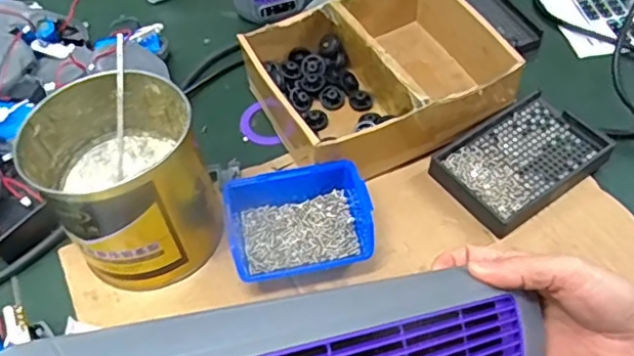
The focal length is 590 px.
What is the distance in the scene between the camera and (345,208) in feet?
1.60

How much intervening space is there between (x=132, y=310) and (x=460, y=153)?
305 mm

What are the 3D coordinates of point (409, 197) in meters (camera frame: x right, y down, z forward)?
(0.081, 0.018, 0.513)

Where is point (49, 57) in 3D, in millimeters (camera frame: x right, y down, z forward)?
(-273, -123, 605)

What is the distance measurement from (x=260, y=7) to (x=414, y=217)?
305 millimetres

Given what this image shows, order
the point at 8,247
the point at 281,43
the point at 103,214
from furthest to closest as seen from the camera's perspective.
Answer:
the point at 281,43 > the point at 8,247 > the point at 103,214

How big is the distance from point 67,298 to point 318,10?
1.115 ft

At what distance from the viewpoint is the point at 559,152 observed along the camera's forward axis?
1.702ft

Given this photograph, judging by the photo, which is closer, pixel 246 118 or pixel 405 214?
pixel 405 214

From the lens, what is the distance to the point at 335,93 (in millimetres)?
574

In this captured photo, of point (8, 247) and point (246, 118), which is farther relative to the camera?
point (246, 118)

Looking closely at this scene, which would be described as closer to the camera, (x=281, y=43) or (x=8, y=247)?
(x=8, y=247)

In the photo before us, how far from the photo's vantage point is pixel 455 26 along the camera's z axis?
578mm

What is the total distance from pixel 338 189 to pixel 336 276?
0.244 feet

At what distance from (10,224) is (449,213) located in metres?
0.37

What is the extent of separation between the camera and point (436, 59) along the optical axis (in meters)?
0.61

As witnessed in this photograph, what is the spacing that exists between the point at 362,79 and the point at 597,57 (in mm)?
247

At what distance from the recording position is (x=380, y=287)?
0.31 meters

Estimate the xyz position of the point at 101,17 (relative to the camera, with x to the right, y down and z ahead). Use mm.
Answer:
(-250, -186, 690)

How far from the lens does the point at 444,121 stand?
0.52 m

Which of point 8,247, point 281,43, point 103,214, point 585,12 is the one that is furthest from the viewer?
point 585,12

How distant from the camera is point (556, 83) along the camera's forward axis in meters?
0.60

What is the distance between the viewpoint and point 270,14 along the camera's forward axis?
666 millimetres
